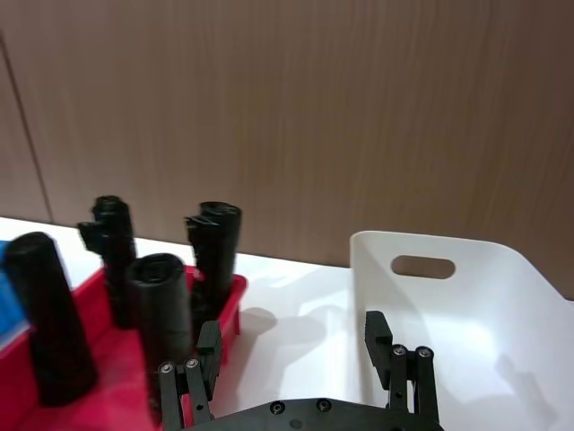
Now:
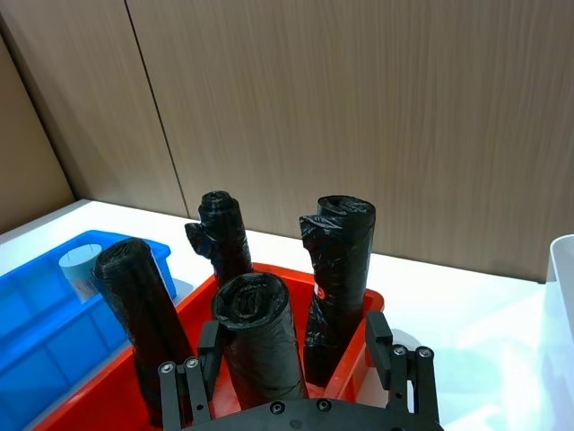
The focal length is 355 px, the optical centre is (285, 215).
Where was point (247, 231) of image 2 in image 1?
hidden
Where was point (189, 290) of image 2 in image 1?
hidden
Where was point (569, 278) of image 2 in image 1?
[364, 260]
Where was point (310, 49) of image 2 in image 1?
[190, 81]
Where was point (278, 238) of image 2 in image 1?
[153, 242]
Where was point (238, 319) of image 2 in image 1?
[149, 281]
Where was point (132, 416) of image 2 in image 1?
[20, 400]
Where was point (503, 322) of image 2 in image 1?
[329, 296]
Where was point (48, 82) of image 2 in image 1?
out of view
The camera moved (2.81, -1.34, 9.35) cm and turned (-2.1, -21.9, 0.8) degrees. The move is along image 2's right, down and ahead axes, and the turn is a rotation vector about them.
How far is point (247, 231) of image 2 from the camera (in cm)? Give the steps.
Same point in image 1: hidden, so can't triangulate
Depth by eye ≈ 61.7 cm
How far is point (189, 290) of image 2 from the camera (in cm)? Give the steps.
Same point in image 1: hidden, so can't triangulate
Depth by eye ≈ 48.3 cm
